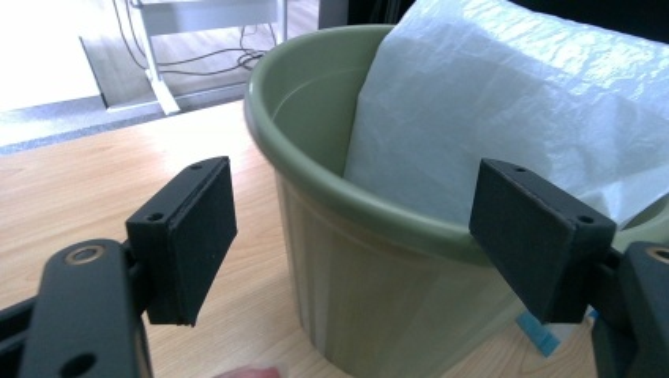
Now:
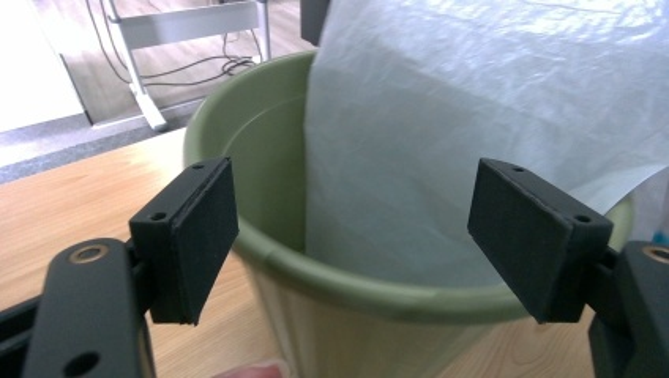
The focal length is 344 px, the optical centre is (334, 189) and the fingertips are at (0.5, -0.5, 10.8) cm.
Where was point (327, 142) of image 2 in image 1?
[381, 112]
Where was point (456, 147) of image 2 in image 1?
[519, 116]
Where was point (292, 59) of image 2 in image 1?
[356, 29]
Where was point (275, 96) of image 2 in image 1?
[332, 65]
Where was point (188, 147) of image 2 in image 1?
[251, 98]
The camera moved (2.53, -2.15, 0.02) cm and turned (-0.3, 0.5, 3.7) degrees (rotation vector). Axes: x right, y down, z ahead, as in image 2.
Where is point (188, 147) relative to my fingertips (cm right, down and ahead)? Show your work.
Same point in image 1: (251, 98)
Lens distortion: small
Without the rotation = (251, 98) rotated by (0.3, -0.5, -3.7) degrees = (242, 102)
Parallax in x = 242 - 188 = 54 px
Pixels from centre = 242 - 334 = -92 px
Depth = (focal length × move right - pixels from centre × move ahead) / parallax = (344 × 2.53 - (-92) × 0.02) / 54 = (870.32 - (-1.84)) / 54 = 872.16 / 54 = 16.2 cm
Right of the camera = (x - centre x) × depth / focal length = (188 - 334) × 16.2 / 344 = -6.9 cm
Down from the camera = (y - centre y) × depth / focal length = (147 - 189) × 16.2 / 344 = -2.0 cm
Offset = (right, down, depth) - fingertips = (-6.9, -2.0, 16.2) - (0.5, -0.5, 10.8) = (-7.4, -1.5, 5.4) cm
Between the fingers? no
